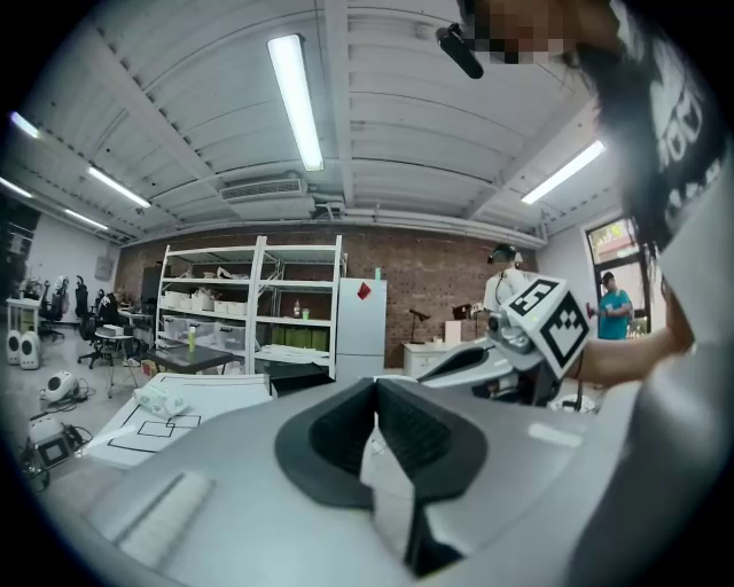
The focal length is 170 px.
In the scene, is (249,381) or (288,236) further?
(288,236)

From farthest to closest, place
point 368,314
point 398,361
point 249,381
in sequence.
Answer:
point 398,361 > point 368,314 > point 249,381

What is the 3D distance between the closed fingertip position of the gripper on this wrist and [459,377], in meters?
0.10

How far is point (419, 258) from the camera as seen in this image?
274.4 cm

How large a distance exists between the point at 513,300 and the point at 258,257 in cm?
237.3

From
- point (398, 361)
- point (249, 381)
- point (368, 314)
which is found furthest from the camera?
point (398, 361)

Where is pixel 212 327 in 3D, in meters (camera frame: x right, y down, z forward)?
(-1.998, 0.442, 1.745)

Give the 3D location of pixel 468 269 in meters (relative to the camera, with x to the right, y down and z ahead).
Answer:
(1.738, -0.400, 2.777)

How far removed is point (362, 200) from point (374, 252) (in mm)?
916

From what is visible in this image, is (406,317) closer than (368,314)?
No

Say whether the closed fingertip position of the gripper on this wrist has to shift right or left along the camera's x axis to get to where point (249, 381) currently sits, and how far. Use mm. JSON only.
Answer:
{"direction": "left", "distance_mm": 573}

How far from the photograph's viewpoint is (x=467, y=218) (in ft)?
8.73

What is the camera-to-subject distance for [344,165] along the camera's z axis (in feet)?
5.70

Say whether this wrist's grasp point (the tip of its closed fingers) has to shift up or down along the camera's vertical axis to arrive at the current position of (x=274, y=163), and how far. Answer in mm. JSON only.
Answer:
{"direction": "up", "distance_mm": 1576}

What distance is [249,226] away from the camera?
271.3 centimetres

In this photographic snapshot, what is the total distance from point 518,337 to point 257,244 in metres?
2.47

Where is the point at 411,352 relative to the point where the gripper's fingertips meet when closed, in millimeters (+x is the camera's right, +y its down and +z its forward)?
(501, 675, 1898)

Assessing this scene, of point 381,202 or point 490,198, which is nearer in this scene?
point 490,198

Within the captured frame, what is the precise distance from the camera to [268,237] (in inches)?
106.39

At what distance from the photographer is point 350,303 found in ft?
6.42

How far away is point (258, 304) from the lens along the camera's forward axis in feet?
8.05

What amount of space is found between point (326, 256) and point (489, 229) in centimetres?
268.0

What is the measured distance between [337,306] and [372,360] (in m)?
0.73

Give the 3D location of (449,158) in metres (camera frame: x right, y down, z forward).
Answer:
(0.976, -1.646, 1.696)

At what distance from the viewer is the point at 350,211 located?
2.35 metres

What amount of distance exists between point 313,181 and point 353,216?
0.80 meters

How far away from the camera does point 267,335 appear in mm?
2330
